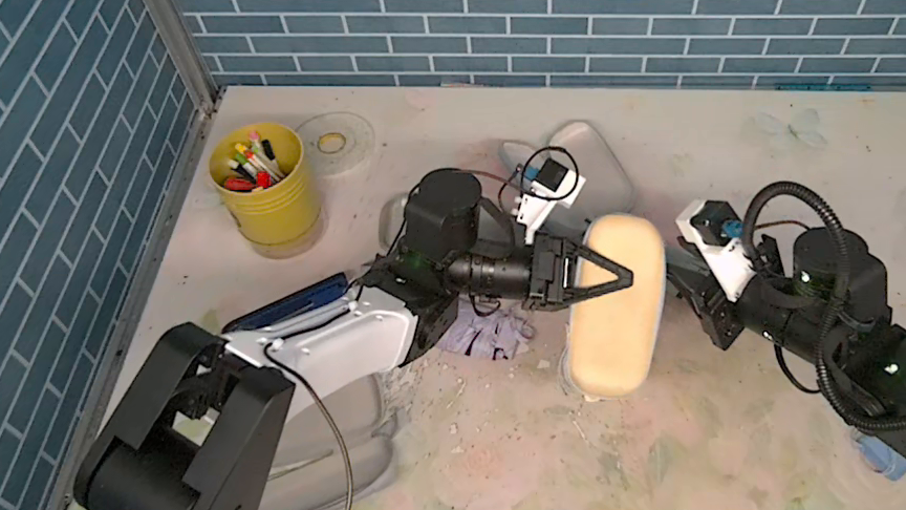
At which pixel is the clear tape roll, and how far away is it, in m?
(333, 144), 1.168 m
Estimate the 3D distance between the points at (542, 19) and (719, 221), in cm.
59.2
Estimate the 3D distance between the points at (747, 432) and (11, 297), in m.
0.817
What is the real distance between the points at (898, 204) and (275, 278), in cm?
87.5
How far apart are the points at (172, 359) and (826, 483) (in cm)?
70.3
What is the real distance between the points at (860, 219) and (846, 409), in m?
0.559
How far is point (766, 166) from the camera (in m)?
1.162
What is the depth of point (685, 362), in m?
0.943
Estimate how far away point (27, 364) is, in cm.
84.3
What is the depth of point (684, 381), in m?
0.931
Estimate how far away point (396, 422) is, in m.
0.881
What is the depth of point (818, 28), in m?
1.185
